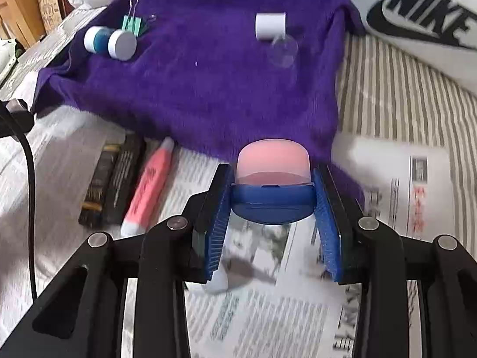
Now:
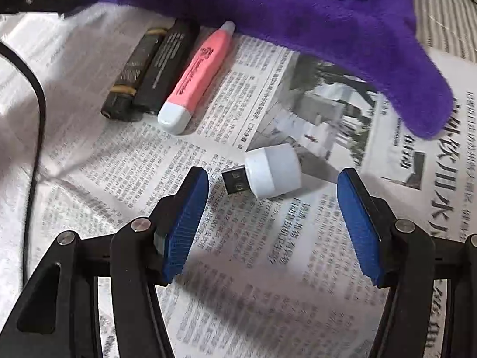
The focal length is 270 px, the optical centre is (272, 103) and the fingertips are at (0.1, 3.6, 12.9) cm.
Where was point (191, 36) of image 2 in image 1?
[139, 153]
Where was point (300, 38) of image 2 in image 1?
[229, 149]
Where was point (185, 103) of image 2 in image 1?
[139, 221]
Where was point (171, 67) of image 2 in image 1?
[125, 187]
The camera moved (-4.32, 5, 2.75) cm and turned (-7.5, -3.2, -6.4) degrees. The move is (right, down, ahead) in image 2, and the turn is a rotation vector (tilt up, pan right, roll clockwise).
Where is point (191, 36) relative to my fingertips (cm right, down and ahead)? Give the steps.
In image 1: (139, 153)
Lens distortion: too large to triangulate
Estimated depth ~ 17.9 cm
Right of the camera ~ -5.7 cm
Down from the camera ~ -4.7 cm
Offset = (right, down, depth) - fingertips = (-5.7, -4.7, 17.9) - (0.1, 3.6, 12.9) = (-5.8, -8.3, 5.0) cm
Between the fingers? no
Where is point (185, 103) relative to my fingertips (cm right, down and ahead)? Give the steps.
In image 1: (139, 221)
Lens distortion: too large to triangulate
Estimated depth ~ 14.4 cm
Right of the camera ~ -4.9 cm
Down from the camera ~ 0.0 cm
Offset = (right, down, depth) - fingertips = (-4.9, 0.0, 14.4) - (0.1, 3.6, 12.9) = (-5.0, -3.6, 1.5) cm
Between the fingers? no
